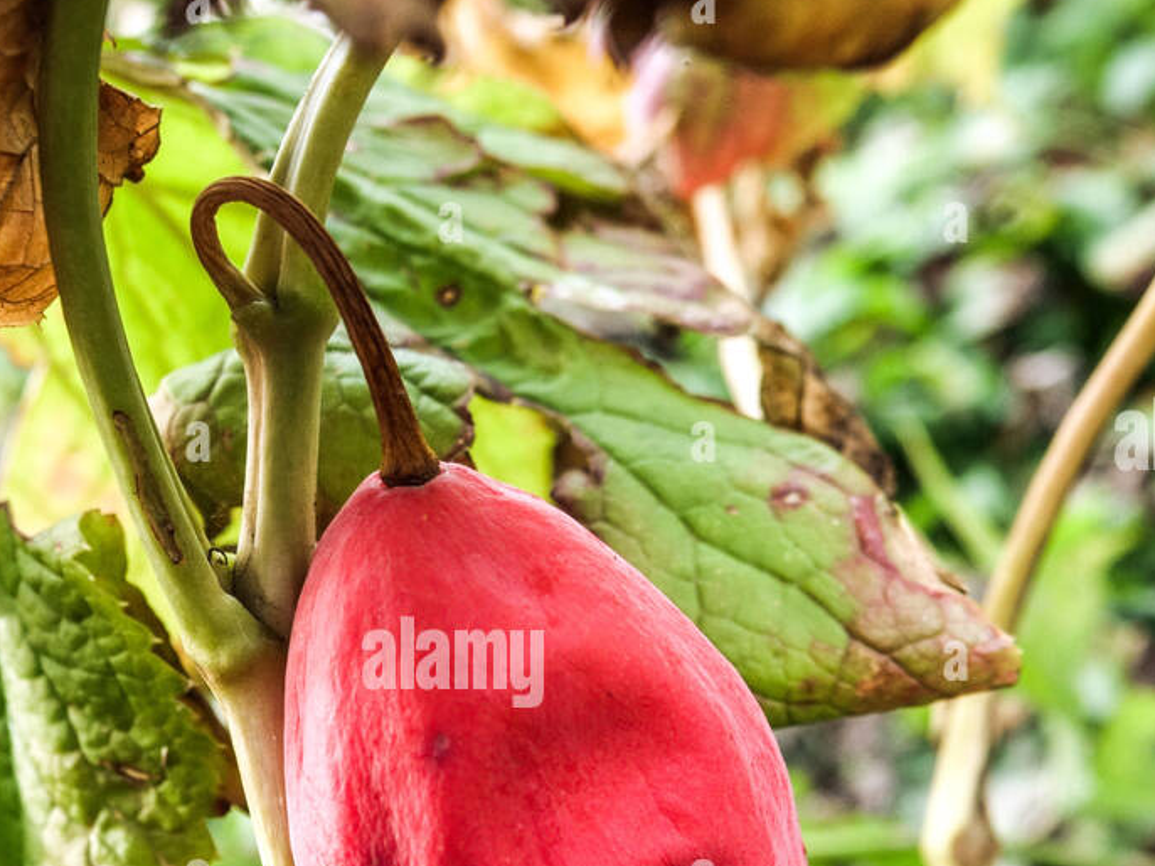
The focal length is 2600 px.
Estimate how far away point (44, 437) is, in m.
0.25
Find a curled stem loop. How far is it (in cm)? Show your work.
Position in the image: (347, 302)
Opposite edges: (218, 181), (438, 470)
Size in pixels = sqrt((438 - 218)^2 + (470 - 181)^2) = 363 px
True size ≈ 2.2 cm
Depth = focal length * true size / size in pixels = 2600 * 2.2 / 363 = 15.8 cm
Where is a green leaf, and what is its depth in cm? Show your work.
Position in the image: (617, 393)
Opposite edges: (216, 27), (947, 694)
Size in pixels = sqrt((947 - 216)^2 + (694 - 27)^2) = 990 px
True size ≈ 7.7 cm
Depth = focal length * true size / size in pixels = 2600 * 7.7 / 990 = 20.2 cm
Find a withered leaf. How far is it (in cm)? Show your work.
Position in the image: (817, 406)
Opposite edges: (756, 344), (894, 491)
Size in pixels = sqrt((894 - 756)^2 + (491 - 344)^2) = 202 px
True size ≈ 1.6 cm
Depth = focal length * true size / size in pixels = 2600 * 1.6 / 202 = 20.6 cm
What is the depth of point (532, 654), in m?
0.16
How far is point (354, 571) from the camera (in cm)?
15.7
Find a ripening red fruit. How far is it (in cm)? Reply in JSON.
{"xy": [539, 836], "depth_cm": 15.2}
